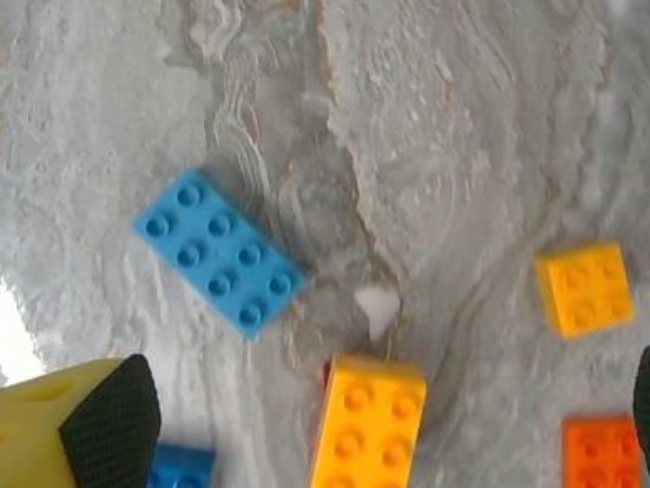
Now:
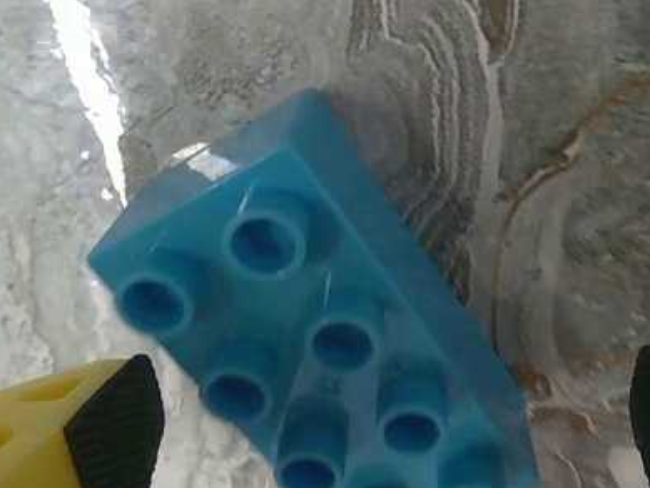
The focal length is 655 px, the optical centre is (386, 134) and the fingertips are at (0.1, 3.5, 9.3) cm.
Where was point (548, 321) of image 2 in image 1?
[307, 237]
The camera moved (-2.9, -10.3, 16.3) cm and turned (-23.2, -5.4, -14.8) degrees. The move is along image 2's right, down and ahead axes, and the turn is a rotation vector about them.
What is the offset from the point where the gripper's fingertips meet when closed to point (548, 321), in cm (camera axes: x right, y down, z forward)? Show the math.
In image 1: (307, 237)
Lens distortion: small
With the camera's turn undone = (307, 237) rotated by (23.2, 5.4, 14.8) degrees = (379, -46)
Disparity in y = -46 - 321 = -367 px
Pixels from centre = -46 - 134 = -180 px
Depth = (focal length · move down - pixels from centre · move ahead) / disparity = (655 · (-10.3) - (-180) · 16.3) / (-367) = (-6746.5 - (-2934)) / (-367) = -3812.5 / (-367) = 10.4 cm
Right of the camera = (x - centre x) · depth / focal length = (548 - 386) · 10.4 / 655 = 2.6 cm
Down from the camera = (y - centre y) · depth / focal length = (321 - 134) · 10.4 / 655 = 3.0 cm
Offset = (right, down, depth) - fingertips = (2.6, 3.0, 10.4) - (0.1, 3.5, 9.3) = (2.5, -0.5, 1.1) cm
Between the fingers? maybe
